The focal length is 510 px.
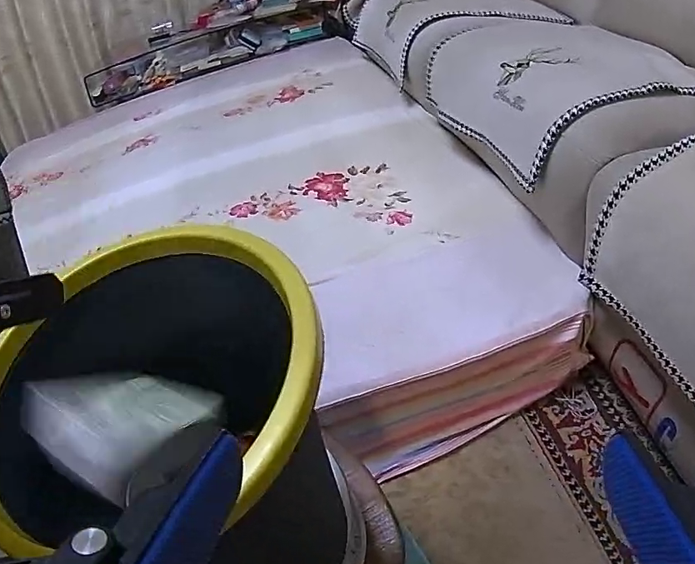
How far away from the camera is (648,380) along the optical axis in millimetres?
731

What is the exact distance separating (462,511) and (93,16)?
9.417ft

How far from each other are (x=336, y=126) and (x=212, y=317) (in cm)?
126.1

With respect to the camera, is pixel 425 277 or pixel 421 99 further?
pixel 421 99

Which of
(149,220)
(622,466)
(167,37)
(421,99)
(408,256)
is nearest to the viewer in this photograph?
(622,466)

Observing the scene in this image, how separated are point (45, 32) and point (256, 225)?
2.145 m

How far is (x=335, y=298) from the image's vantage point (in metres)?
0.943

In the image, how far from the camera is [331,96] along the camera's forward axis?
1.701m

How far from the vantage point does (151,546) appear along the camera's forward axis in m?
0.073

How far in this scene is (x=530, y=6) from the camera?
1459 mm

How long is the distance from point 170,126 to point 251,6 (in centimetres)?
93.0

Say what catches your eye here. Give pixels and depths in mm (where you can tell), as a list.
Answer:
- packet [118, 416]
- floral sheet [293, 191]: 1263 mm
- beige sofa [677, 107]: 770 mm
- bin [293, 507]: 242 mm

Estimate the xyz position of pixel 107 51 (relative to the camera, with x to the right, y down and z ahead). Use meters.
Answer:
(-1.365, -1.266, 2.420)

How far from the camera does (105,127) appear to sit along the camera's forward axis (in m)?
2.023

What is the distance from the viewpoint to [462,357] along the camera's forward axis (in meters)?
0.790

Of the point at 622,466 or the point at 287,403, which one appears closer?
the point at 622,466

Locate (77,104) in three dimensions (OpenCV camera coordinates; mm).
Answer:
(-1541, -987, 2476)

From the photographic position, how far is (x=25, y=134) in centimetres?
243.2
